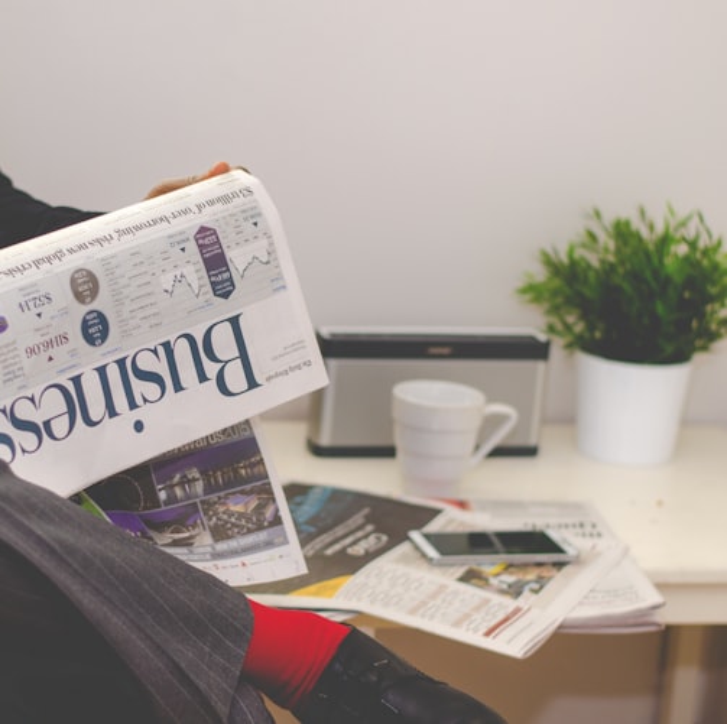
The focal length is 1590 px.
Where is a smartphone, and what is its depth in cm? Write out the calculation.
Location: (493, 546)
Endpoints: (409, 539), (577, 549)
Size in the image = sqrt((577 - 409)^2 + (549 - 539)^2) = 168 px
Actual size: about 14.7 cm
Depth = focal length * actual size / size in the image = 1590 * 14.7 / 168 = 139.1 cm
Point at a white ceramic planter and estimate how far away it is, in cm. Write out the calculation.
Location: (629, 409)
Endpoints: (577, 406), (681, 411)
Size in the image = sqrt((681 - 577)^2 + (411 - 406)^2) = 104 px
Actual size: about 10.5 cm
Depth = focal length * actual size / size in the image = 1590 * 10.5 / 104 = 160.5 cm
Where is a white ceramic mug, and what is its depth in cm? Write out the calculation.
Location: (442, 432)
Endpoints: (401, 470), (484, 396)
Size in the image = sqrt((484 - 401)^2 + (470 - 396)^2) = 111 px
Actual size: about 10.5 cm
Depth = focal length * actual size / size in the image = 1590 * 10.5 / 111 = 150.4 cm
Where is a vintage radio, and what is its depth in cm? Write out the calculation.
Location: (421, 359)
Endpoints: (311, 399), (545, 367)
Size in the image = sqrt((545 - 311)^2 + (399 - 367)^2) = 236 px
Actual size: about 23.8 cm
Depth = focal length * actual size / size in the image = 1590 * 23.8 / 236 = 160.3 cm
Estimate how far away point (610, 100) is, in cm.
168.8
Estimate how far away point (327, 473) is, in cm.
156.9
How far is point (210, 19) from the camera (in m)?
1.60
